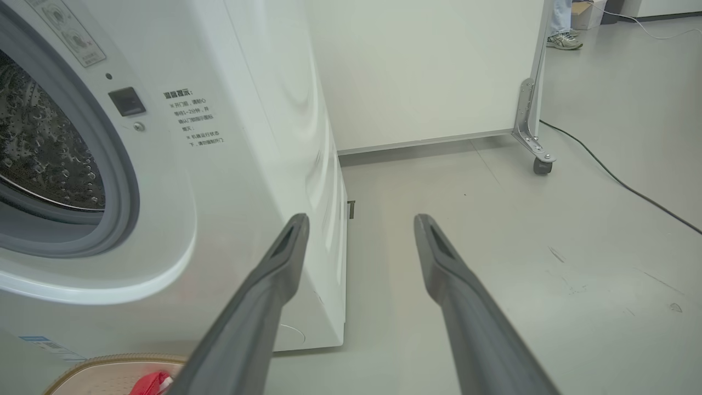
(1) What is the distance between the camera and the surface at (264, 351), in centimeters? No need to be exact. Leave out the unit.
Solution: 6
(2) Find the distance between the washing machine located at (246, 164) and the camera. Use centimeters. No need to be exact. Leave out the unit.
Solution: 23
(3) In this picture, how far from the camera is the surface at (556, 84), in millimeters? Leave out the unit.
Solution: 1231
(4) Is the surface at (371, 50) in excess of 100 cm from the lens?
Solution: no
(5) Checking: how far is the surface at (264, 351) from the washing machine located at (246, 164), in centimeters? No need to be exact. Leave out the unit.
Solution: 19
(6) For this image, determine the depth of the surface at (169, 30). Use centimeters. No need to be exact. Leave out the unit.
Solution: 16
